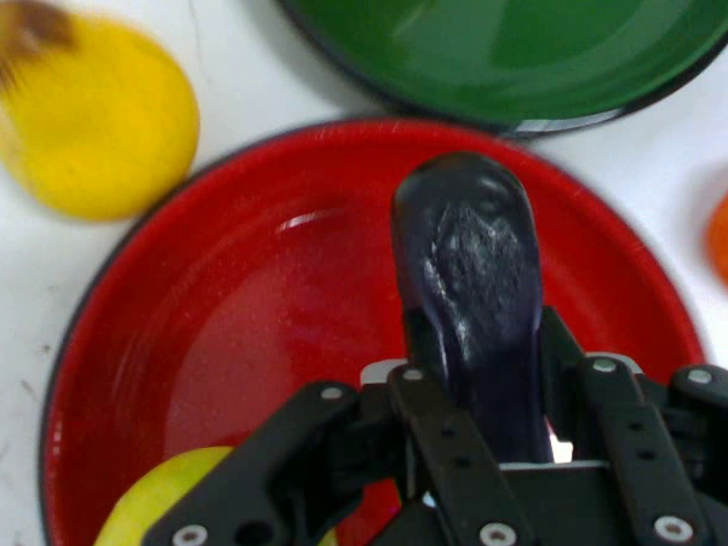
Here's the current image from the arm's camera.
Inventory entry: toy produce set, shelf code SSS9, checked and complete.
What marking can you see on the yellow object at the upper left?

It has a brown patch near its top.

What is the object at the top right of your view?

It is a green dish with a dark rim.

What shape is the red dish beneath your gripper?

The red dish is round.

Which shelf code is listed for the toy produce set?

The shelf code listed is SSS9.

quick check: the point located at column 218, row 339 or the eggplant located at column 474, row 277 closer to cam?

The eggplant is nearer the lens.

